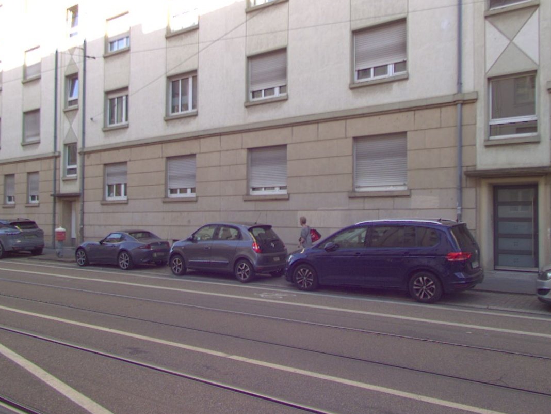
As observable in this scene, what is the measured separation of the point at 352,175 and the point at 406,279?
5.70 meters

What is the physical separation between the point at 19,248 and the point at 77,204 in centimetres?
395

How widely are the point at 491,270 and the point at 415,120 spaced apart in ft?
14.5

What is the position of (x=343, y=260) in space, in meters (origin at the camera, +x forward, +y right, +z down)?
(11.52, 1.50, 1.14)

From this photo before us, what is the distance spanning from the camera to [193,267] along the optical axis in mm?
14405

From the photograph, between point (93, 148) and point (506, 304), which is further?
point (93, 148)

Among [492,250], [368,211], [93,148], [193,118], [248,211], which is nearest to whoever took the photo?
[492,250]

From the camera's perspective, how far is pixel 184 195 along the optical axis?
20167mm

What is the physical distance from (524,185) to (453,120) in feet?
7.90

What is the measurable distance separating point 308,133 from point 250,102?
2.89 m

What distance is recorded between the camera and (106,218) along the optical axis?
22642 mm

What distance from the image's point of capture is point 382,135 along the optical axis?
15.5 m

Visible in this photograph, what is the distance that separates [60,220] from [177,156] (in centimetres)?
851

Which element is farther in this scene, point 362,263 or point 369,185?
point 369,185

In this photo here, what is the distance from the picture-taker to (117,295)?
34.0 ft

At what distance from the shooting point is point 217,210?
1888 centimetres

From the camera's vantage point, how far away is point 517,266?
1366cm

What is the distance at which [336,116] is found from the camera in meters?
16.1

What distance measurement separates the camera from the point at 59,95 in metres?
25.2

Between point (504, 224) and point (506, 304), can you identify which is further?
point (504, 224)

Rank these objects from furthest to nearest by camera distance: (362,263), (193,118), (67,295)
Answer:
(193,118), (362,263), (67,295)

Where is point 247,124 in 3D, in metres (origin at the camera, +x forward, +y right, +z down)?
(18.25, -1.02, -2.85)

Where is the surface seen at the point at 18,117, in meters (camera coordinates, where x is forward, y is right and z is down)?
(27.39, -14.10, -4.75)
